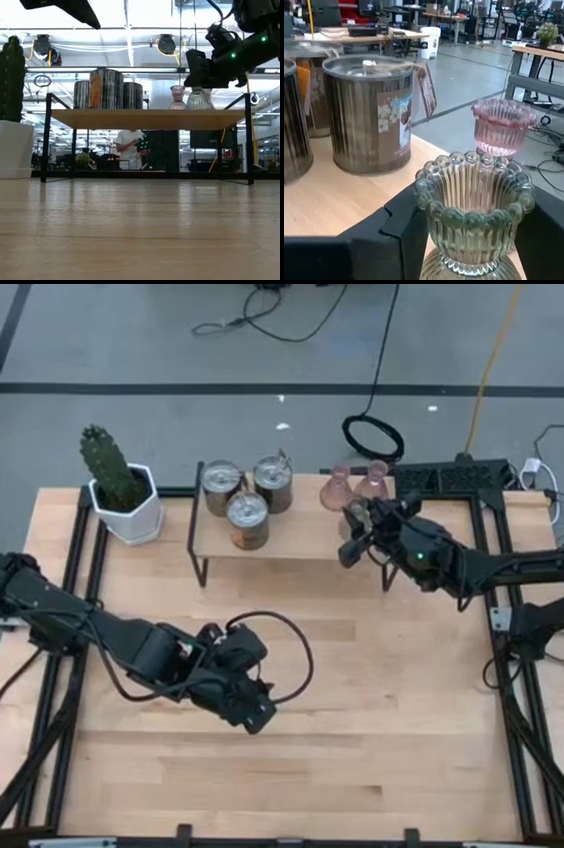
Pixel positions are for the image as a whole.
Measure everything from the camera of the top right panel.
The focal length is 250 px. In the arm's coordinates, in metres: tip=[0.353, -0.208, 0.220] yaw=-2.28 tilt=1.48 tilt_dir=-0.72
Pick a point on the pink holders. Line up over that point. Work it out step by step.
Pink holders: at (501, 127)
Going straight down, the gripper lands at: (466, 184)
Gap right in the image ≈ 0.024 m
Gap up in the image ≈ 0.051 m
Image right, in the arm's axes = (cos(yaw), sin(yaw)) = (cos(-2.28), sin(-2.28)) = (-0.651, -0.759)
Image up, in the arm's axes = (-sin(yaw), cos(yaw)) = (0.759, -0.651)
Move = gap right × image right + gap up × image up = 0.024 × (-0.651, -0.759) + 0.051 × (0.759, -0.651) = (0.023, -0.051) m
New position = tip + move = (0.353, -0.208) + (0.023, -0.051) = (0.376, -0.259) m
Distance to move = √(0.023² + (-0.051)²) = 0.056 m
Lined up to begin with (within 0.02 m)? 0.056 ≥ 0.02, so no
